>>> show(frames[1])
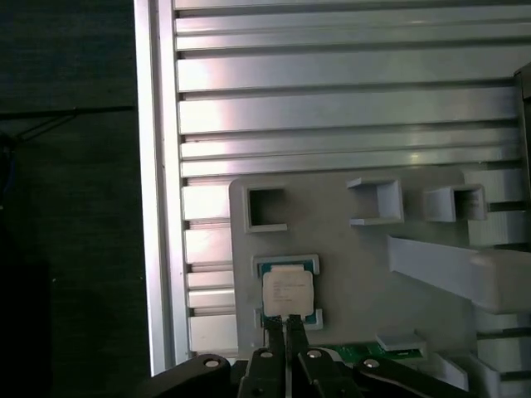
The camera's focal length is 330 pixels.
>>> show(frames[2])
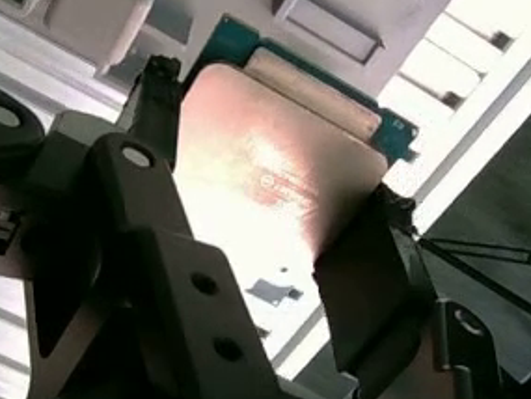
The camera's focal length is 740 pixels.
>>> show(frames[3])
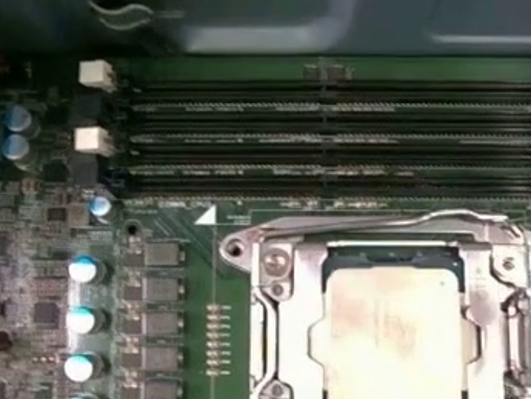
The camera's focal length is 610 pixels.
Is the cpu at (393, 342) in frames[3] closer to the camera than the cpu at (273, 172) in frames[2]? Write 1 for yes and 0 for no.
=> 0
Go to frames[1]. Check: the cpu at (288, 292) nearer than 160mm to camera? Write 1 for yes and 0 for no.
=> 0
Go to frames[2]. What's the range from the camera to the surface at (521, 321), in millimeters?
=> 1592mm
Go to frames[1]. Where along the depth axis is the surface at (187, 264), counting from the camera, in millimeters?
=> 304mm
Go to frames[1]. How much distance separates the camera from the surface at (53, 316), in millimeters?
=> 1113mm
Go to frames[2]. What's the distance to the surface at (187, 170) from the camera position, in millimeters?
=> 145mm
